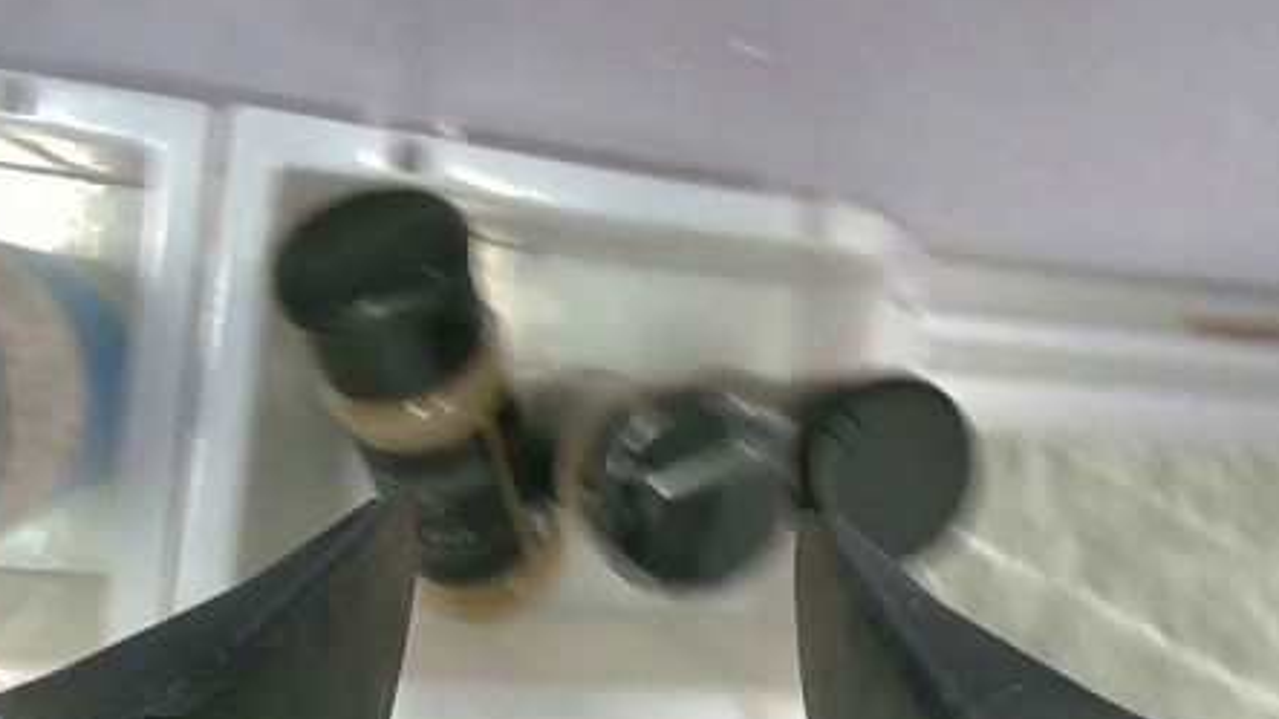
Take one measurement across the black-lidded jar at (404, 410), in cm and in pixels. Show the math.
True size ~ 3.4 cm
Edges: (348, 427), (506, 381)
Size in the image = sqrt((506 - 348)**2 + (427 - 381)**2) = 165 px
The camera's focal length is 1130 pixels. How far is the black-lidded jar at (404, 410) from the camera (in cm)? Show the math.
Distance from the camera = focal length * true size / size in the image = 1130 * 3.4 / 165 = 23.3 cm
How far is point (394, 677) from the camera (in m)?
0.139
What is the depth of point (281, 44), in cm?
17.2
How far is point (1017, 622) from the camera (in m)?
0.360
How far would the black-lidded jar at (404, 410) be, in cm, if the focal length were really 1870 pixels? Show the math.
Distance from the camera = focal length * true size / size in the image = 1870 * 3.4 / 165 = 38.5 cm
